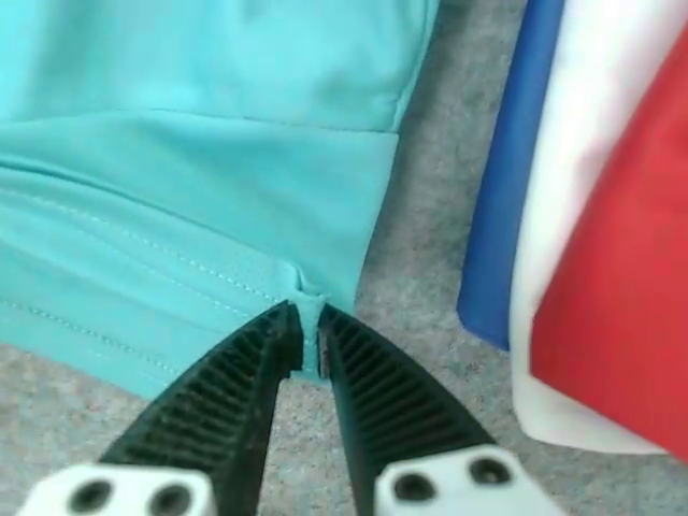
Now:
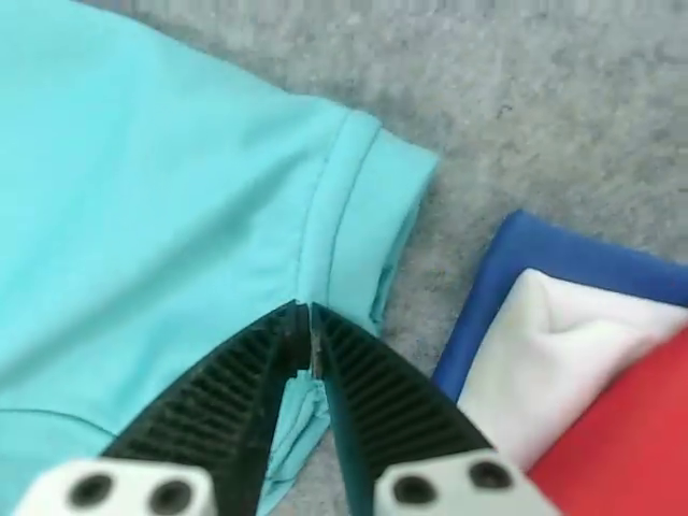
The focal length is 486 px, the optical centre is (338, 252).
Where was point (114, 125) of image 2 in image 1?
out of view
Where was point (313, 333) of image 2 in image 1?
moved
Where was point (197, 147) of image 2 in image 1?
out of view
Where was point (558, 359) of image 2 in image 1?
out of view
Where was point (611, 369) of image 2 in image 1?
out of view
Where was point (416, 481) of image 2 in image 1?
on the gripper
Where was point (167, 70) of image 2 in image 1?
out of view
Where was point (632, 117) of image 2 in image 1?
out of view
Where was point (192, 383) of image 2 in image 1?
on the gripper
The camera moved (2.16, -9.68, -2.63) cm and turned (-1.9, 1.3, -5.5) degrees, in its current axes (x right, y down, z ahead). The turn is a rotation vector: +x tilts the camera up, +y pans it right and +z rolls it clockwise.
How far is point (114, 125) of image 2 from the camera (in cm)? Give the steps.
Match in image 1: out of view, so can't triangulate
Estimated depth: about 12.3 cm
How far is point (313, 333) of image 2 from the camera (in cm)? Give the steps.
Match in image 1: it moved, so can't triangulate
Estimated depth: about 12.5 cm
